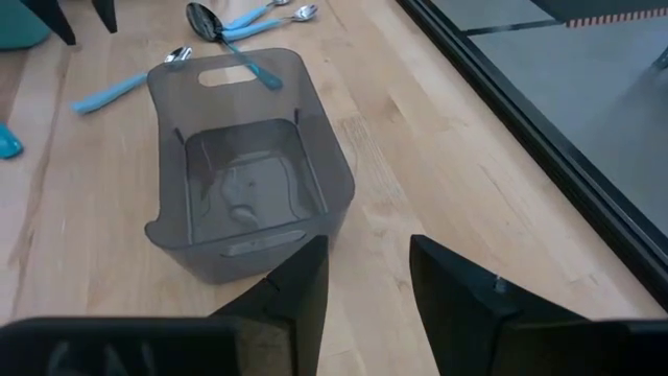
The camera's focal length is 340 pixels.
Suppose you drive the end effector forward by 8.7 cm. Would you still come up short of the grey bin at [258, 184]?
Yep.
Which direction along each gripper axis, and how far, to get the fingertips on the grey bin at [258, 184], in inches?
3.4 left, 2.2 down, 8.4 forward
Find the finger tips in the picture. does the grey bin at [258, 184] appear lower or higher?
Higher.
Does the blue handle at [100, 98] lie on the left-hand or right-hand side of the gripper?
left
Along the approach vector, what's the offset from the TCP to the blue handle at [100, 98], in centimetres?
29.1
